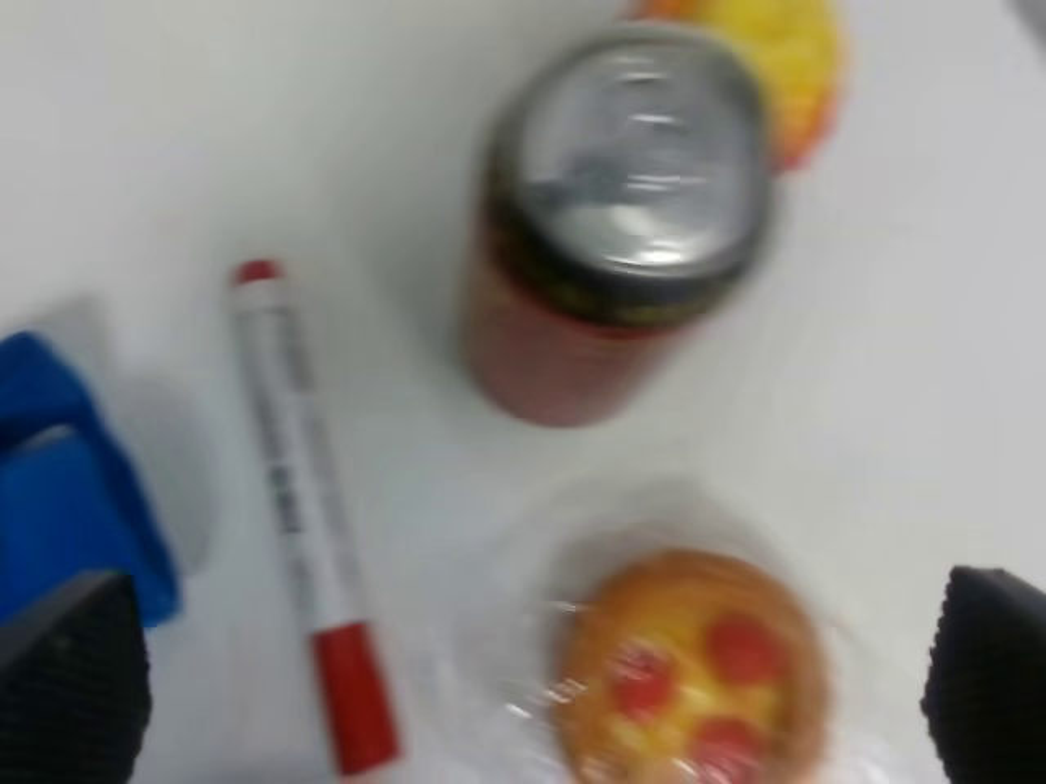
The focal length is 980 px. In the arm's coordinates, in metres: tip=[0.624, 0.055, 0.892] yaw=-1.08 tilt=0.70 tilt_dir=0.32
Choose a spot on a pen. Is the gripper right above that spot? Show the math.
Pen: pixel (303, 507)
Going straight down, the gripper lands at: (457, 676)
Offset right in the image ~ -0.043 m
Offset up in the image ~ 0.043 m
Image right, in the arm's axes = (cos(yaw), sin(yaw)) = (cos(-1.08), sin(-1.08)) = (0.471, -0.882)
Image up, in the arm's axes = (-sin(yaw), cos(yaw)) = (0.882, 0.471)
Move = offset right * image right + offset up * image up = -0.043 * (0.471, -0.882) + 0.043 * (0.882, 0.471) = (0.018, 0.058) m
Target = tip + move = (0.624, 0.055) + (0.018, 0.058) = (0.642, 0.113) m
Distance to move = sqrt(0.018**2 + 0.058**2) = 0.061 m
Lined up (within 0.02 m)? 0.061 >= 0.02, so no
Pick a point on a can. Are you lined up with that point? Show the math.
Can: pixel (613, 211)
Going straight down, the gripper lands at: (457, 676)
Offset right in the image ~ 0.019 m
Offset up in the image ~ 0.082 m
Image right, in the arm's axes = (cos(yaw), sin(yaw)) = (cos(-1.08), sin(-1.08)) = (0.471, -0.882)
Image up, in the arm's axes = (-sin(yaw), cos(yaw)) = (0.882, 0.471)
Move = offset right * image right + offset up * image up = 0.019 * (0.471, -0.882) + 0.082 * (0.882, 0.471) = (0.081, 0.022) m
Target = tip + move = (0.624, 0.055) + (0.081, 0.022) = (0.705, 0.077) m
Distance to move = sqrt(0.081**2 + 0.022**2) = 0.084 m
Lined up (within 0.02 m)? 0.084 >= 0.02, so no
